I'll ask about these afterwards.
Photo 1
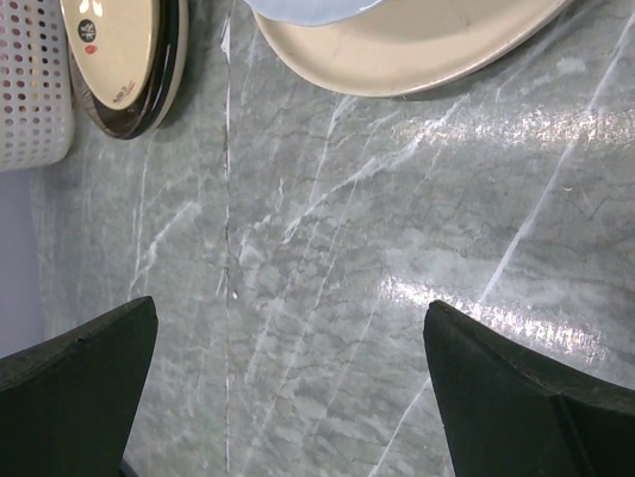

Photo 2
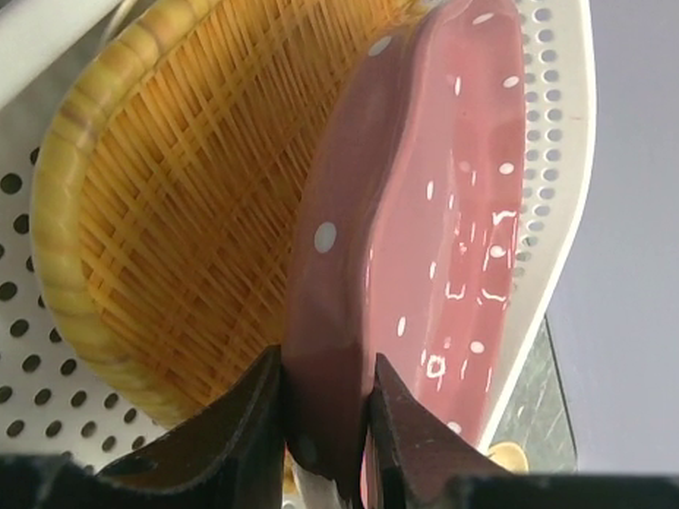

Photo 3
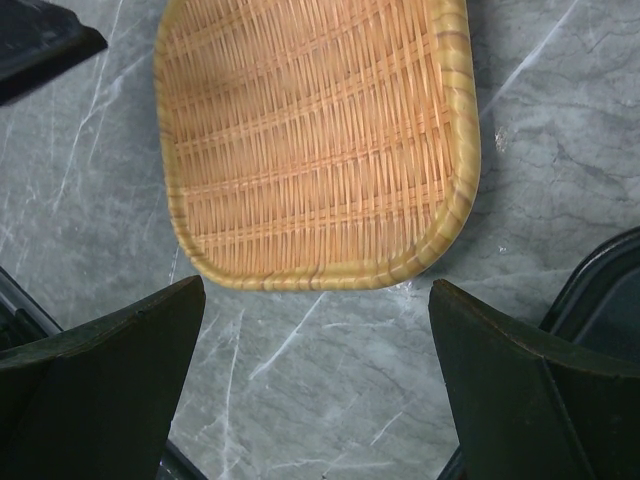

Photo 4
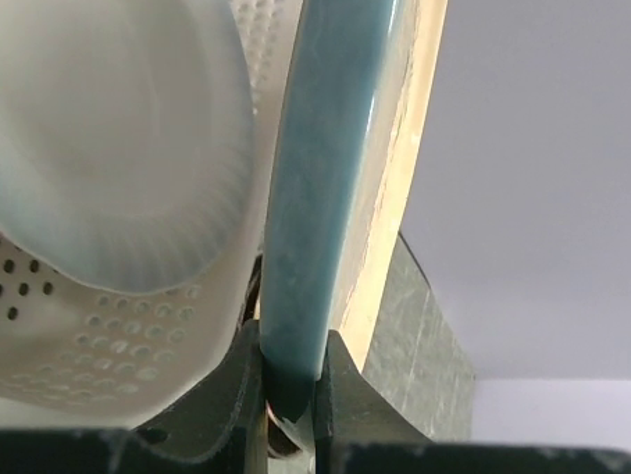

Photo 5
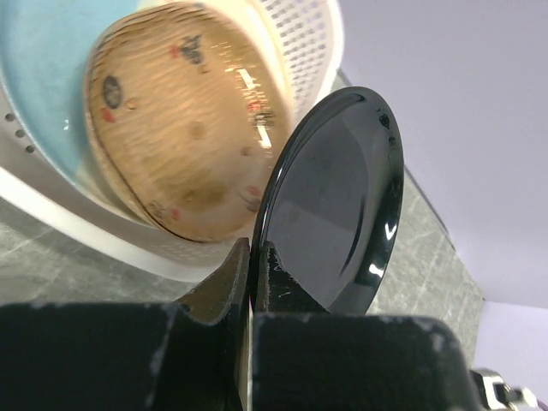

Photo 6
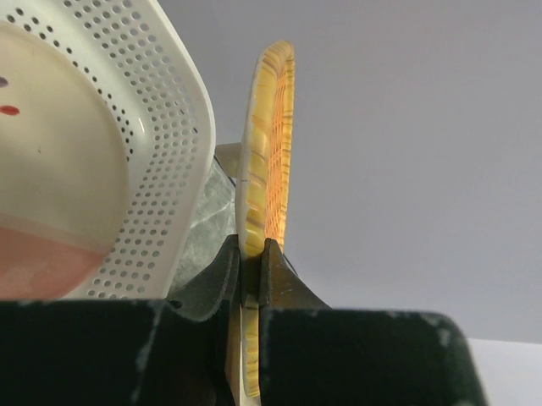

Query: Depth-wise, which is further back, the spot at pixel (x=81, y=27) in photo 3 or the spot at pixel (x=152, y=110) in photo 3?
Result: the spot at pixel (x=152, y=110) in photo 3
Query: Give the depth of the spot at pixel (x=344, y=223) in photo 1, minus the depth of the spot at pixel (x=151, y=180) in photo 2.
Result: 2.7 in
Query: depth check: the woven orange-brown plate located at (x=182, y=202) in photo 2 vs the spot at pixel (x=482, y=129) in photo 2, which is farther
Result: the spot at pixel (x=482, y=129) in photo 2
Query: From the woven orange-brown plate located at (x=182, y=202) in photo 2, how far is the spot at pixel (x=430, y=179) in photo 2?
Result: about 3.3 in
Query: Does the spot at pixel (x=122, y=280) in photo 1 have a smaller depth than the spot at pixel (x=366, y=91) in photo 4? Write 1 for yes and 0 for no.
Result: 0
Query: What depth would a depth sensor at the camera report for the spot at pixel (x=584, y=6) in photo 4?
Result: about 17.0 in
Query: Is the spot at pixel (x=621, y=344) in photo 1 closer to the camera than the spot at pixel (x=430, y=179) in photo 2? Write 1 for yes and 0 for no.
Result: 1
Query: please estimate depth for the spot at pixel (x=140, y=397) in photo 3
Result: about 4.0 in
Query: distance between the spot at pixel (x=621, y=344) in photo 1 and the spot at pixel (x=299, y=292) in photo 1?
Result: about 6.2 in
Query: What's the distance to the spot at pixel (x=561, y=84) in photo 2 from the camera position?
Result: about 13.0 in
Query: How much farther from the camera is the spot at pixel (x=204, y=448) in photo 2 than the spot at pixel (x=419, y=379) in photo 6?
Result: 2.0 in
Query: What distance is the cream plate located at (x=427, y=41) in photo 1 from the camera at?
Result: about 7.3 in
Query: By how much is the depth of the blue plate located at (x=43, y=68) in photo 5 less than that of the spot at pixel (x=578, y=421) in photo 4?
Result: 30.9 in
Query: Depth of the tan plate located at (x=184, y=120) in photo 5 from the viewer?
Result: about 8.8 in
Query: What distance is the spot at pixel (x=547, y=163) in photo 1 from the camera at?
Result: about 6.6 in
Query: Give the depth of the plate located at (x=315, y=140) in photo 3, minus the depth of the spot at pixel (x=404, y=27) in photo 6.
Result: -4.5 in
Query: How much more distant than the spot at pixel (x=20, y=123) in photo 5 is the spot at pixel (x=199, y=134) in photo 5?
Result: about 2.5 in
